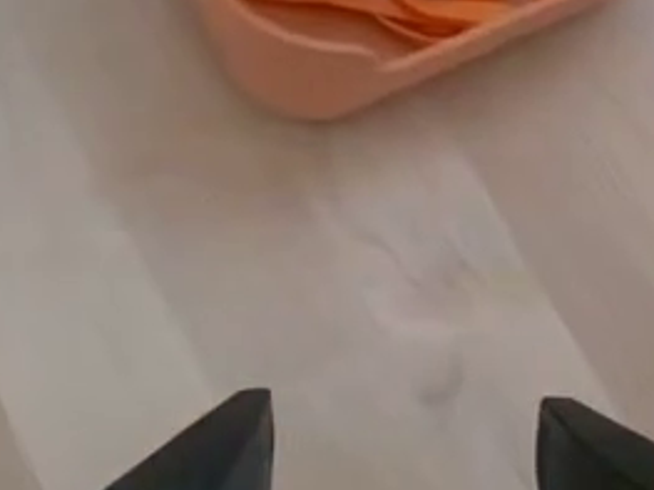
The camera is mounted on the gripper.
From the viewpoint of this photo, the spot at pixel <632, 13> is 0.253 m away.
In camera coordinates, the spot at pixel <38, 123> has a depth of 0.217 m.
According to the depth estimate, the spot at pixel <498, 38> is 0.218 m from the camera.
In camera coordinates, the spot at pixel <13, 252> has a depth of 0.207 m.
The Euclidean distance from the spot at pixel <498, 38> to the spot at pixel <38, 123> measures 0.125 m.
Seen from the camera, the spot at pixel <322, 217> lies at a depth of 0.221 m.
